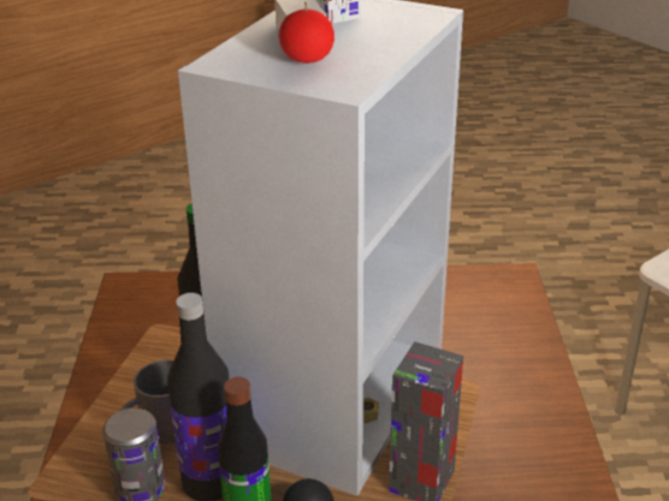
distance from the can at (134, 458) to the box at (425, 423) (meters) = 0.37
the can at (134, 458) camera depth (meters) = 1.19
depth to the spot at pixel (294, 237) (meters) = 1.08
